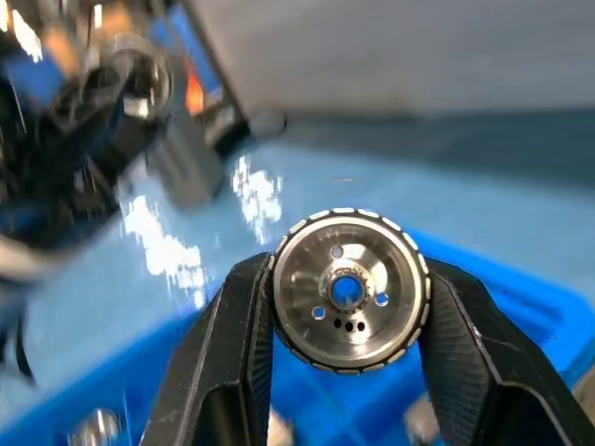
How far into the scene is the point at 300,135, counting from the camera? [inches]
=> Somewhere near 33.2 inches.
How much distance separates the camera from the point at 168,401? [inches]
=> Roughly 2.3 inches.
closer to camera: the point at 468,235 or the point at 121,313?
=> The point at 468,235, I think.
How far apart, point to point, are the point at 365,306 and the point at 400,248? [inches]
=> About 0.6 inches.
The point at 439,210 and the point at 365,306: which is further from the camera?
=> My answer is the point at 439,210.
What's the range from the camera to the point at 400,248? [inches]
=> Depth: 3.3 inches.
